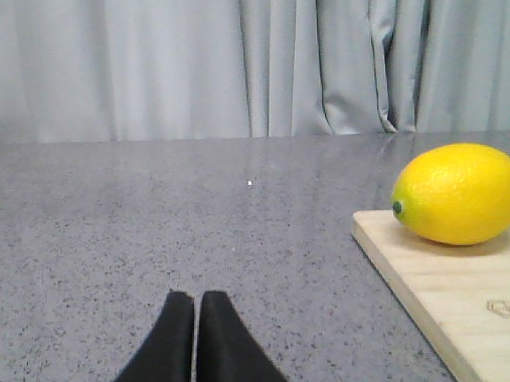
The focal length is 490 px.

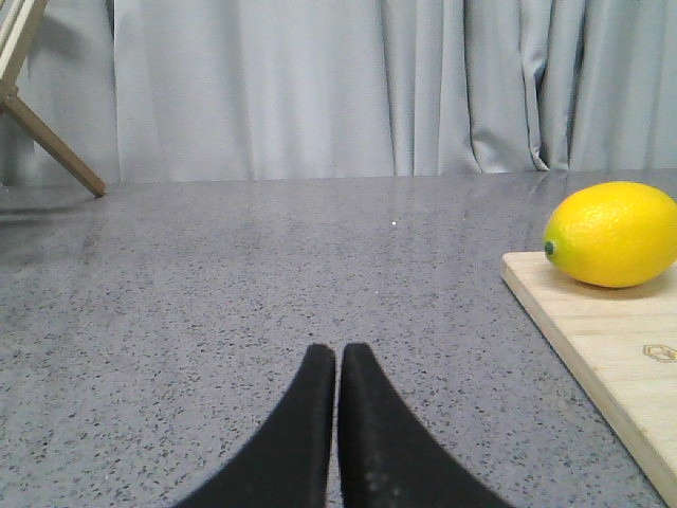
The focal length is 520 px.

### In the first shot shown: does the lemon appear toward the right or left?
Right.

